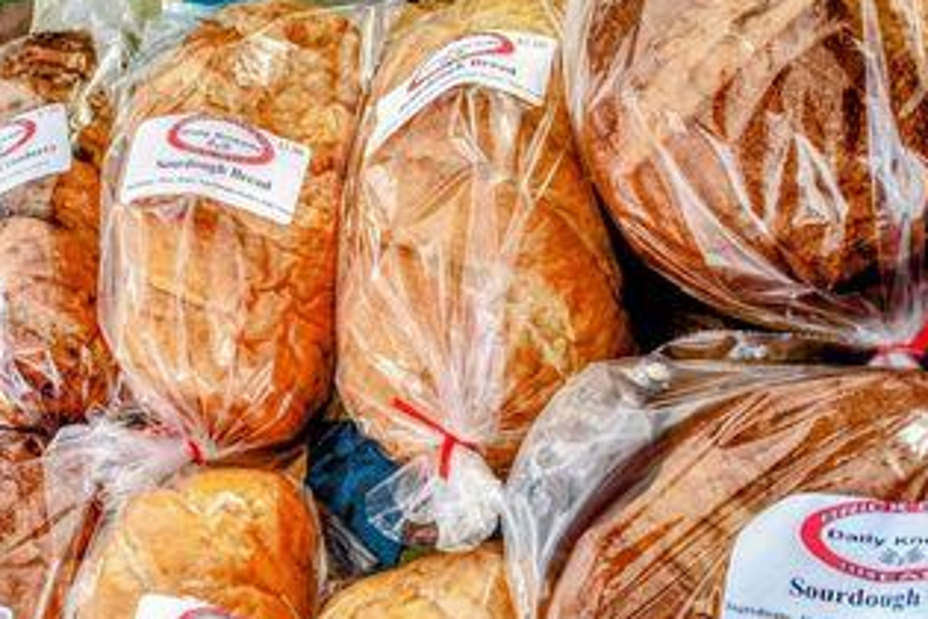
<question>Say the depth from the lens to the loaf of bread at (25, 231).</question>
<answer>Roughly 1.21m.</answer>
